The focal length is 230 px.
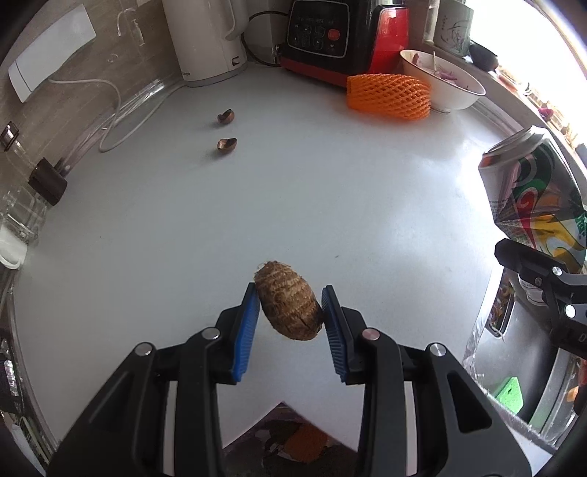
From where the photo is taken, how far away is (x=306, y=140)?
25.1 cm

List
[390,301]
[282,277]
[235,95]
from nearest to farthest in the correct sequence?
[282,277] < [390,301] < [235,95]

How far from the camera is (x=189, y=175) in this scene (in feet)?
0.794

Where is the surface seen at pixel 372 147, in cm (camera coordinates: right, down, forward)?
(9.9, -11.0, 24.1)

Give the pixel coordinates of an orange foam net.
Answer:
(389, 96)

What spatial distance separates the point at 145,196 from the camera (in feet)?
0.775

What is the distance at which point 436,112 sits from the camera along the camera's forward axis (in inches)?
11.00

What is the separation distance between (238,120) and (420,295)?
305 mm

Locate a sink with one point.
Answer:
(528, 360)

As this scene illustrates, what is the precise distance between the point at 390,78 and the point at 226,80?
12.28 inches

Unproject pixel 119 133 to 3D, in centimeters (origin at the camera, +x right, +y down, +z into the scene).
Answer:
(-34.4, -21.5, 32.4)

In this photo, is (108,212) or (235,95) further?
(235,95)

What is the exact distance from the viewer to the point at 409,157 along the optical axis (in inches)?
9.16

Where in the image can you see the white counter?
(294,191)

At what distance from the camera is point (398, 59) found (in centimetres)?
26.3

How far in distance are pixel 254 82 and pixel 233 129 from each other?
0.154m

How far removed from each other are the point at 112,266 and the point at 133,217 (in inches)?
2.54

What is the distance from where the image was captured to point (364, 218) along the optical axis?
0.201 m

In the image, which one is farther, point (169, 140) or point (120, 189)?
point (169, 140)

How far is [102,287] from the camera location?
0.613 feet
